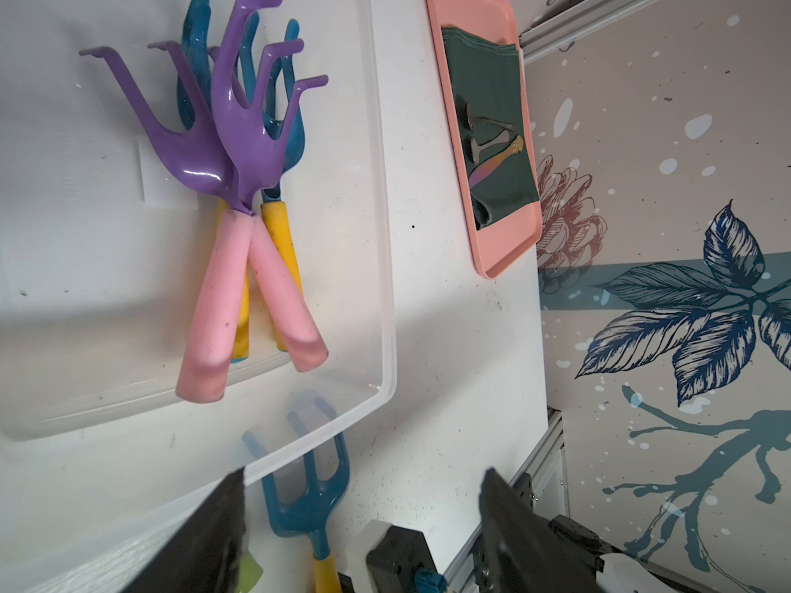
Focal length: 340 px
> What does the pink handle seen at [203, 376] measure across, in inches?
0.9 inches.
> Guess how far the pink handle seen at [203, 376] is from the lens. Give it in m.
0.184 metres.
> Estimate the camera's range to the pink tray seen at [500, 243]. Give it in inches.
21.5 inches.
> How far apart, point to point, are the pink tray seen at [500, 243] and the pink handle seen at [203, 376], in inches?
19.3 inches.
